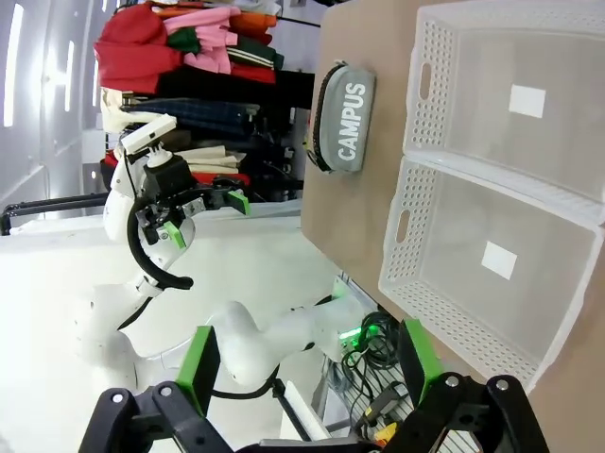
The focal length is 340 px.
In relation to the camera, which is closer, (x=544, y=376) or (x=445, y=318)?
(x=544, y=376)

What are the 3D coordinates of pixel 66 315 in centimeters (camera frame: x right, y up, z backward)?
(-127.8, -43.9, -147.8)

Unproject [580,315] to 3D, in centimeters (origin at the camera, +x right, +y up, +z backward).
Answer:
(31.2, -9.4, -29.2)

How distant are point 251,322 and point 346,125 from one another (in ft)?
1.735

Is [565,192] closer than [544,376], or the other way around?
[565,192]

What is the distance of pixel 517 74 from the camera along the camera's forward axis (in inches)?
13.17

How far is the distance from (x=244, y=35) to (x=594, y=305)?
5.750 feet

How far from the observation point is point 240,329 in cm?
78.3

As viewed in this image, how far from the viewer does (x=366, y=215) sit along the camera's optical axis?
0.654 metres

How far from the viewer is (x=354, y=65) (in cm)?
62.9

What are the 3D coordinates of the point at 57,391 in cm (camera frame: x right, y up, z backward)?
(-155.1, -98.4, -156.5)

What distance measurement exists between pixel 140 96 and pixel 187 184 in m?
1.281

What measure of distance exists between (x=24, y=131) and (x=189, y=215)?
3.275 m

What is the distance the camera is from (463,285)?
45.2 cm

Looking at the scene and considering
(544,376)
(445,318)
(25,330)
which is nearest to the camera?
(544,376)

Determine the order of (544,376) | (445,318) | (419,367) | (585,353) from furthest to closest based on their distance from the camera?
1. (445,318)
2. (544,376)
3. (585,353)
4. (419,367)

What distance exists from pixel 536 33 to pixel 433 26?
0.472ft

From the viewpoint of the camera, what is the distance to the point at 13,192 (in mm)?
2186

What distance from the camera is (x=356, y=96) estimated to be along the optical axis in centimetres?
58.3

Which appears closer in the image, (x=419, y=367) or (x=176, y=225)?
(x=419, y=367)

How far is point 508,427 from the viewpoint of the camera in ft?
0.236

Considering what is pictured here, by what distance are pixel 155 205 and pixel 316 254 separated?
166.6 cm

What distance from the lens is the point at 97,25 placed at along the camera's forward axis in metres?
4.541
